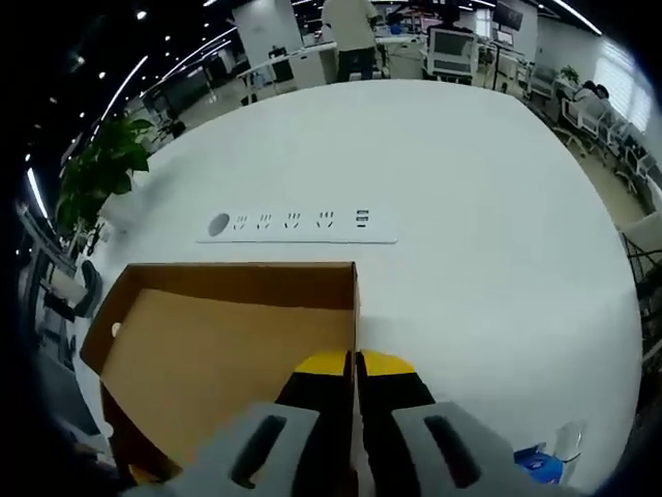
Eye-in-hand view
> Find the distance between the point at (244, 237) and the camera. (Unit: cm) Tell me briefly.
Looks like 28.3 cm.
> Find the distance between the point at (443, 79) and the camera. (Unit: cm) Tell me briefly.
Looks like 152.2 cm.
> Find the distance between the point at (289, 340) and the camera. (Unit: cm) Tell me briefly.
Looks like 15.5 cm.
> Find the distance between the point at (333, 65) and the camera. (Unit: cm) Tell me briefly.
Looks like 200.1 cm.
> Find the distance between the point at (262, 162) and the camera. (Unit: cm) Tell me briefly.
Looks like 37.8 cm.
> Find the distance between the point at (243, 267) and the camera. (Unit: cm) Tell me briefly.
Looks like 14.1 cm.
